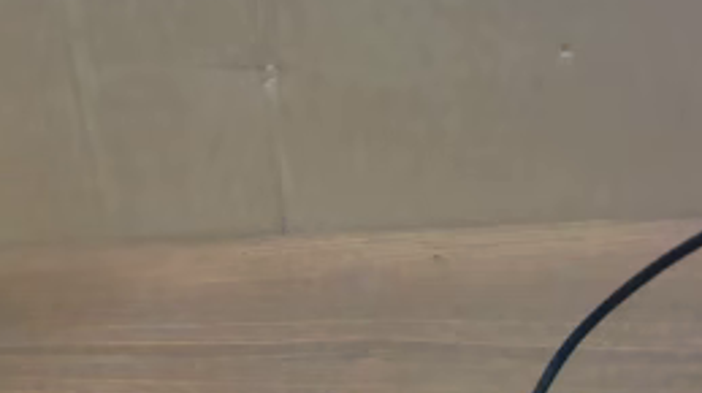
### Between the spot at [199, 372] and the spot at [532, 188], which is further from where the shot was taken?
the spot at [532, 188]

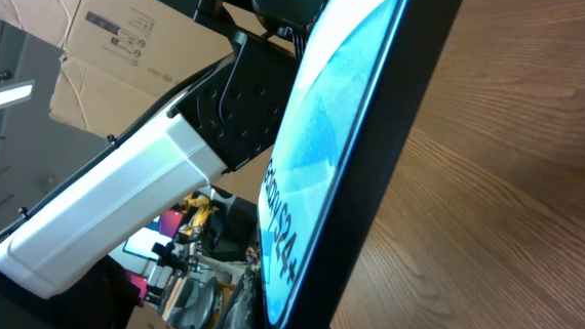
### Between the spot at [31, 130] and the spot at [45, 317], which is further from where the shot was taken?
the spot at [31, 130]

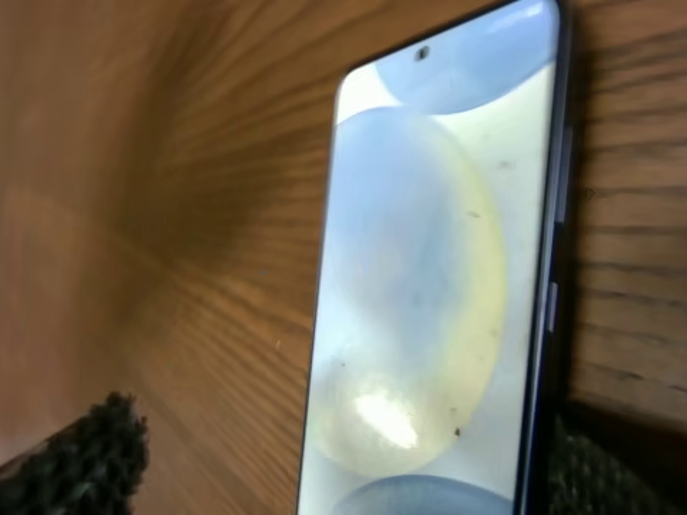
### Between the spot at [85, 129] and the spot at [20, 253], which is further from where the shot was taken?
the spot at [20, 253]

